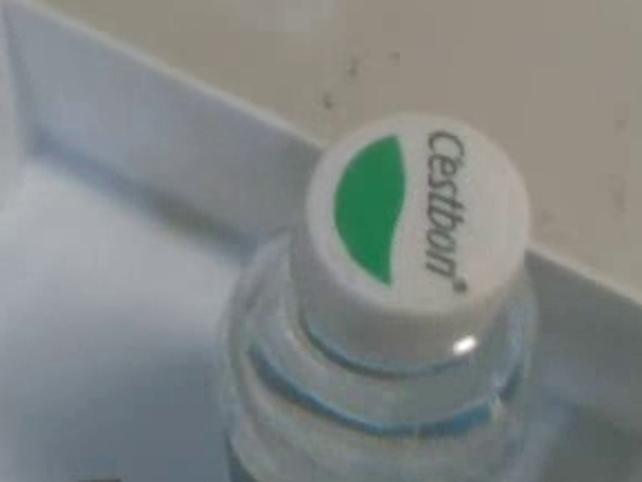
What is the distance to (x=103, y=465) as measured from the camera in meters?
0.361

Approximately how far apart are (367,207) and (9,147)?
0.212 meters

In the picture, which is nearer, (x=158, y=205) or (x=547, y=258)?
(x=547, y=258)

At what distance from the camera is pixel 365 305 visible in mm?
189

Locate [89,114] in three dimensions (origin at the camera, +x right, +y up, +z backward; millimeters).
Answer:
(-64, 36, -373)

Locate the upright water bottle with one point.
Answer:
[383, 378]

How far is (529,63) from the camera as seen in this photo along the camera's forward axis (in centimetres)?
42.5

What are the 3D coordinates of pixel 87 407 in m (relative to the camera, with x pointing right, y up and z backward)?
(-0.064, -0.046, -0.367)

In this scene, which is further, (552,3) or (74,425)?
(552,3)

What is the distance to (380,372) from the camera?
0.208 metres

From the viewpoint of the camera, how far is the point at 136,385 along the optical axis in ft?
1.216

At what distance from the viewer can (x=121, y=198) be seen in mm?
393

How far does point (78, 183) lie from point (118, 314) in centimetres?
4.4

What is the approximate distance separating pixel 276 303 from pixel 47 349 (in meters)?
0.169

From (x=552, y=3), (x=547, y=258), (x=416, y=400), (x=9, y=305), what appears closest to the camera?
(x=416, y=400)

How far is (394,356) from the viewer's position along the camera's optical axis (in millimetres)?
201

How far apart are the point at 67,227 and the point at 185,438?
73mm

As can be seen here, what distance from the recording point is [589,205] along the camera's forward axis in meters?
0.407
